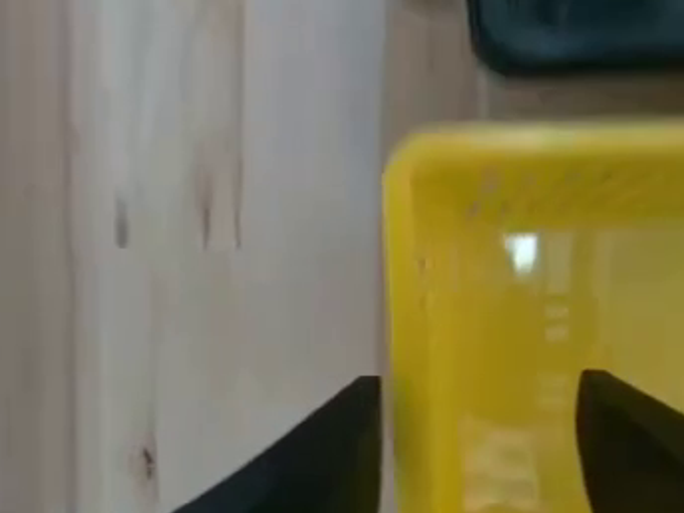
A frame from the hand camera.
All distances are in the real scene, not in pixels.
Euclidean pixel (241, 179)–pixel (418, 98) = 6.2 centimeters
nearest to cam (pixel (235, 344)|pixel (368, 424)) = pixel (368, 424)
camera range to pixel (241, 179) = 21.1 centimeters
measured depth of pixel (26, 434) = 21.6 centimeters
